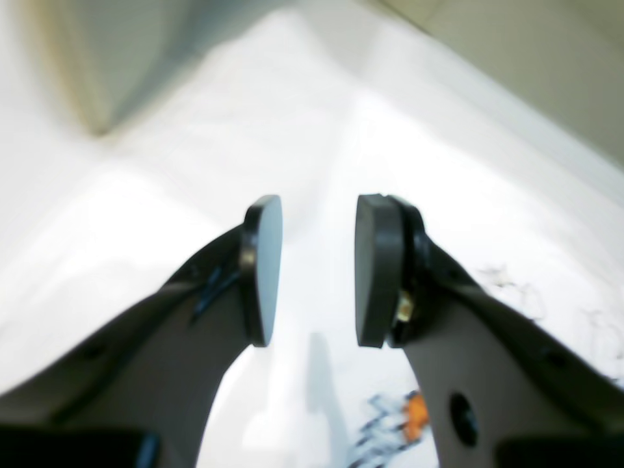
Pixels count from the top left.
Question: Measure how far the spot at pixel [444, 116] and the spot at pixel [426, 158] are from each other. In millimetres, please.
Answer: approximately 70 millimetres

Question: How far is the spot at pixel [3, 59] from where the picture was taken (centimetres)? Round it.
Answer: approximately 24 centimetres

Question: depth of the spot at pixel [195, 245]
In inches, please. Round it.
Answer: approximately 9 inches

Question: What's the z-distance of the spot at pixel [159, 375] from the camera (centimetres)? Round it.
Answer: approximately 7 centimetres

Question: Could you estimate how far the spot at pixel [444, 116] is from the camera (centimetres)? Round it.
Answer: approximately 37 centimetres

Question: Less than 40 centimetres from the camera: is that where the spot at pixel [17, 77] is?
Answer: yes

